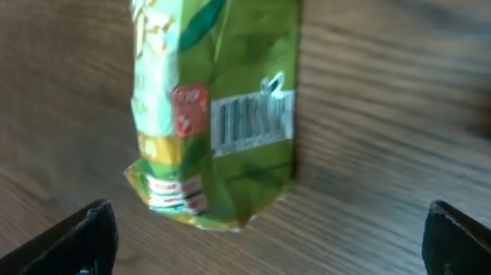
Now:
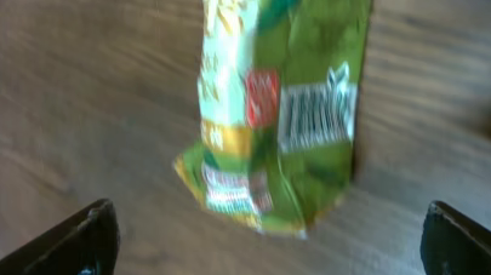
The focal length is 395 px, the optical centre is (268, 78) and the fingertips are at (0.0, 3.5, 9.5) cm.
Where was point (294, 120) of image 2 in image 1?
[228, 128]
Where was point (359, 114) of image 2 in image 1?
[297, 117]
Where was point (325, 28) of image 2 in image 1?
[252, 42]
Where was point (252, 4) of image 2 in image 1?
[173, 27]
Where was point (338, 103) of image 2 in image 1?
[274, 108]
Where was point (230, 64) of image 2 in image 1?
[157, 82]
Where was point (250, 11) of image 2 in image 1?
[171, 33]
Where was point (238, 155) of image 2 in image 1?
[169, 163]
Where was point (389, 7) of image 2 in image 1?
[316, 18]
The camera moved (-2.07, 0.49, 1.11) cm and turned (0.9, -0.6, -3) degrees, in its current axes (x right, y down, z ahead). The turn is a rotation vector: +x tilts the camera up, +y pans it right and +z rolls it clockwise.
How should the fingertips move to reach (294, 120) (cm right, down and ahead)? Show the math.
In image 1: (228, 128)
Lens distortion: small
With the camera's turn undone = (228, 128) rotated by (-0.9, 0.6, 3) degrees = (229, 132)
Parallax in x = 229 − 294 = -65 px
Pixels from centre = 229 − 268 = -39 px
Depth = (focal length × move right − pixels from centre × move ahead) / parallax = (395 × (-2.07) − (-39) × 1.11) / (-65) = (-817.65 − (-43.29)) / (-65) = -774.36 / (-65) = 11.9 cm
Right of the camera = (x − centre x) × depth / focal length = (294 − 268) × 11.9 / 395 = 0.8 cm
Down from the camera = (y − centre y) × depth / focal length = (120 − 78) × 11.9 / 395 = 1.3 cm
From the fingertips = (right, down, depth) − fingertips = (0.8, 1.3, 11.9) − (0.0, 3.5, 9.5) = (0.8, -2.2, 2.4) cm
Would the fingertips close on that exact spot? no
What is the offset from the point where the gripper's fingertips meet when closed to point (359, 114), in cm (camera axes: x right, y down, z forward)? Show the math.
In image 1: (297, 117)
Lens distortion: small
With the camera's turn undone = (297, 117) rotated by (-0.9, 0.6, 3) degrees = (299, 125)
Parallax in x = 299 − 359 = -60 px
Pixels from centre = 299 − 268 = 31 px
Depth = (focal length × move right − pixels from centre × move ahead) / parallax = (395 × (-2.07) − 31 × 1.11) / (-60) = (-817.65 − 34.41) / (-60) = -852.06 / (-60) = 14.2 cm
Right of the camera = (x − centre x) × depth / focal length = (359 − 268) × 14.2 / 395 = 3.3 cm
Down from the camera = (y − centre y) × depth / focal length = (114 − 78) × 14.2 / 395 = 1.3 cm
From the fingertips = (right, down, depth) − fingertips = (3.3, 1.3, 14.2) − (0.0, 3.5, 9.5) = (3.3, -2.2, 4.7) cm
Would the fingertips close on that exact spot? no
